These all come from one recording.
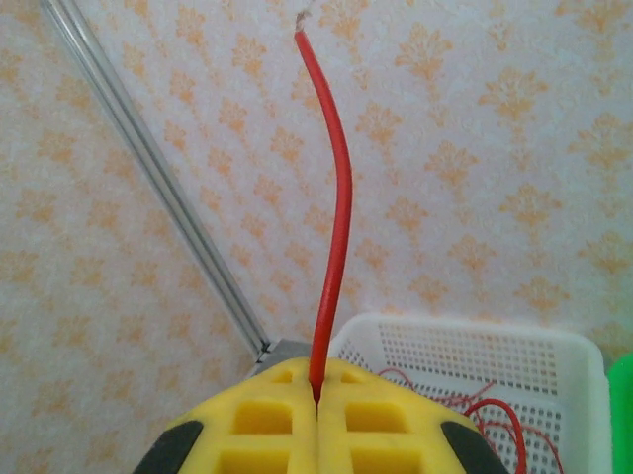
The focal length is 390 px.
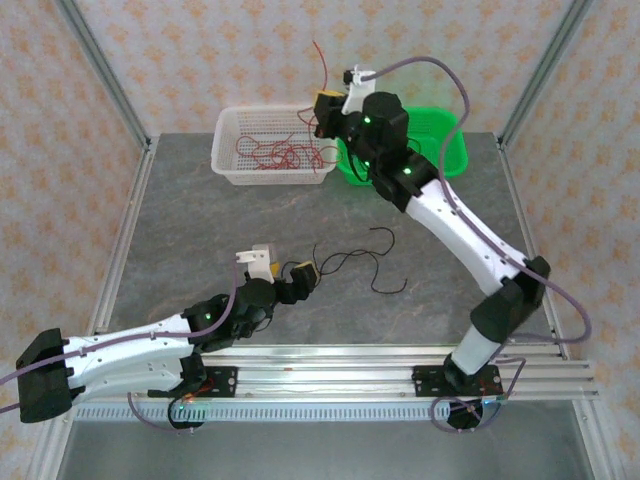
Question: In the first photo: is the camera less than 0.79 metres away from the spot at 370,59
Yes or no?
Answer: yes

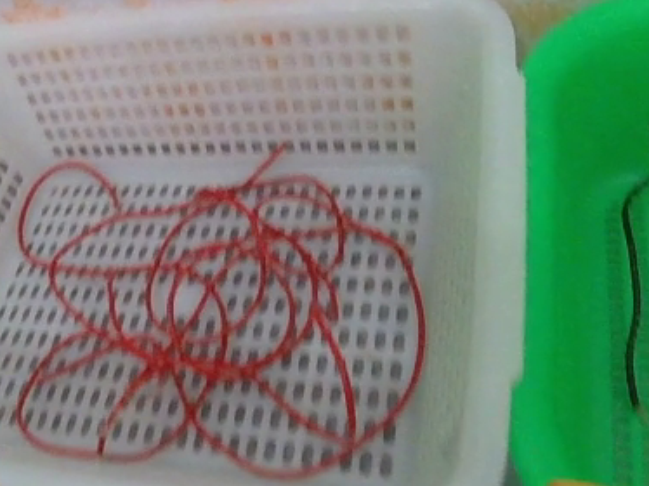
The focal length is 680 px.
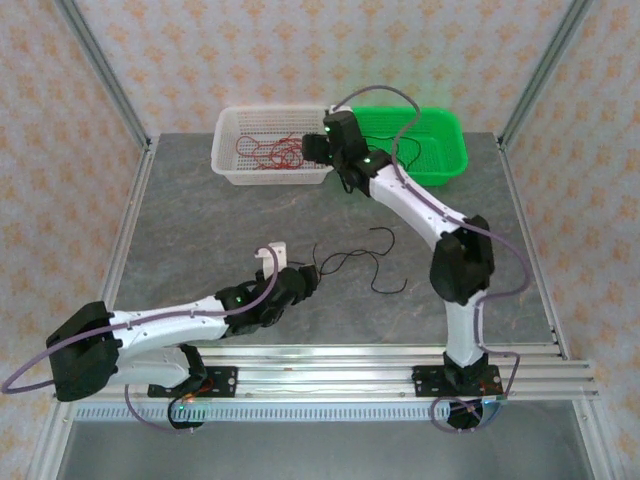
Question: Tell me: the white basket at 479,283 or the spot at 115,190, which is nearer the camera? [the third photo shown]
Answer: white basket at 479,283

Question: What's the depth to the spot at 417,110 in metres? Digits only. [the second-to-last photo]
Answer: 0.381

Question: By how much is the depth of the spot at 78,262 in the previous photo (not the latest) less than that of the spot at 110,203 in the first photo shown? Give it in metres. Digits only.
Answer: 0.223

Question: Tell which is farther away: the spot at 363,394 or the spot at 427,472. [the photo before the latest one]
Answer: spot at 363,394

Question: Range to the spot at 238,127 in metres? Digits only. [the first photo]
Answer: 0.560

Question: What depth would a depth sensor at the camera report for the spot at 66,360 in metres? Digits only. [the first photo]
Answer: 0.582

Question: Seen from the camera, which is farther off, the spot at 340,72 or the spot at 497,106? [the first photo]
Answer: spot at 340,72

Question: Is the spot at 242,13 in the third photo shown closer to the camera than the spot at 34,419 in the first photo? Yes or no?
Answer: yes

